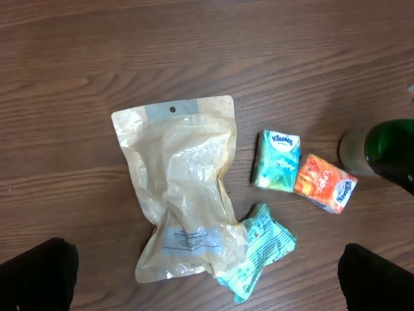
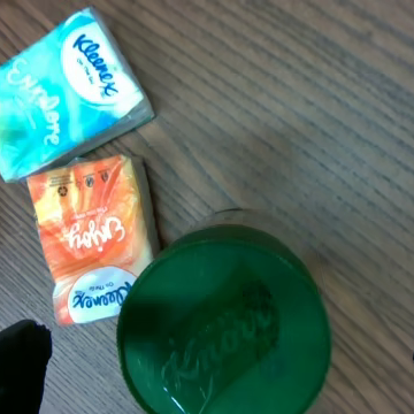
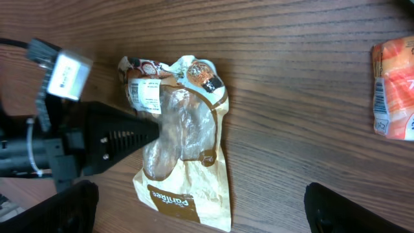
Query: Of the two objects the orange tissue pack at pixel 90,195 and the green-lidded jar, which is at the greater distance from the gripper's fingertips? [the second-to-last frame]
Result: The orange tissue pack.
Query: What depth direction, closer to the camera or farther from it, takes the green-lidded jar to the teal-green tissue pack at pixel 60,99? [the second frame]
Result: Farther.
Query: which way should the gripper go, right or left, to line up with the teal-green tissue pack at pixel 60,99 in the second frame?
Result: Left.
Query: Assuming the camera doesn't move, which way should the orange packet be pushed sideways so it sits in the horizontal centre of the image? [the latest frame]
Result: Left.
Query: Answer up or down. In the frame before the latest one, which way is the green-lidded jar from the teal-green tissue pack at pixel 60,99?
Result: Down.
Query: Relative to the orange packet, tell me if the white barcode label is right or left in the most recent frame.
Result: Left.
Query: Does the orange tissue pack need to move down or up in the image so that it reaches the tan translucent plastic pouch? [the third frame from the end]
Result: Up.
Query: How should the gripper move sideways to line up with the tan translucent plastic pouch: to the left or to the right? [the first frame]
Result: Left.
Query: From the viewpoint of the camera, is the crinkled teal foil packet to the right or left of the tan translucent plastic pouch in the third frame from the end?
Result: Right.
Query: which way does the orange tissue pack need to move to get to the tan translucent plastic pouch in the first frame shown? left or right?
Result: Left.
